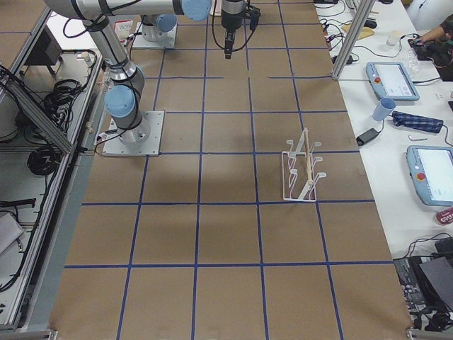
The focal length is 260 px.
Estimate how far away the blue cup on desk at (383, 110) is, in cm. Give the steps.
True size ≈ 12.1 cm
Edges: (376, 120), (390, 99)
Size in pixels = √((390 − 376)² + (120 − 99)²) = 25 px
Distance = focal length × true size ÷ size in pixels = 260 × 12.1 ÷ 25 = 125.8 cm
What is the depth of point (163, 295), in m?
0.899
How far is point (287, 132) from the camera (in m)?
1.230
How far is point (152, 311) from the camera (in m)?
0.874
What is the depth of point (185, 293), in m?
0.902
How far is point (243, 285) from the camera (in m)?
0.910
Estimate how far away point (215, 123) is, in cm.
126.4
